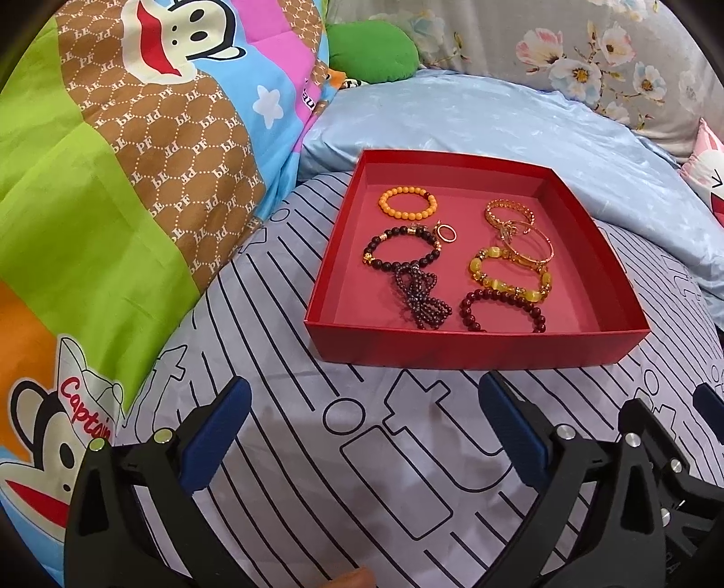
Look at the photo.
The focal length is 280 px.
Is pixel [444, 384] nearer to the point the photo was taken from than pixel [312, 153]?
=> Yep
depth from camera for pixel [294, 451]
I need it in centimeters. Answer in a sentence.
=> Pixel [294, 451] is at a depth of 14.7 centimeters.
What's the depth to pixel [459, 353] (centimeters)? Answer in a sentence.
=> Looking through the camera, pixel [459, 353] is about 15.2 centimeters away.
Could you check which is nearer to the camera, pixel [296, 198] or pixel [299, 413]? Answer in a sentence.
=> Weighing pixel [296, 198] against pixel [299, 413] for camera distance, the nearer is pixel [299, 413].
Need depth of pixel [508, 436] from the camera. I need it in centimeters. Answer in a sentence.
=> The depth of pixel [508, 436] is 7.8 centimeters.
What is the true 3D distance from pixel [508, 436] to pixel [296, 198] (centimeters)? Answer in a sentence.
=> The actual distance between pixel [508, 436] and pixel [296, 198] is close to 32.9 centimeters.
